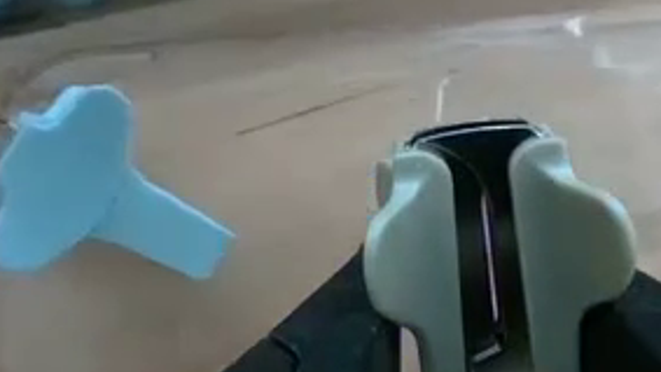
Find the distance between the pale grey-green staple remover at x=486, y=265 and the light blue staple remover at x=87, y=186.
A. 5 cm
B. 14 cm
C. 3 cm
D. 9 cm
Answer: D. 9 cm
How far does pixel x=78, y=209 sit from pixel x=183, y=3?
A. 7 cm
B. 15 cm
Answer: A. 7 cm
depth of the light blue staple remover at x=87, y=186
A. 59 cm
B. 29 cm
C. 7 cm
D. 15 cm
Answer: D. 15 cm
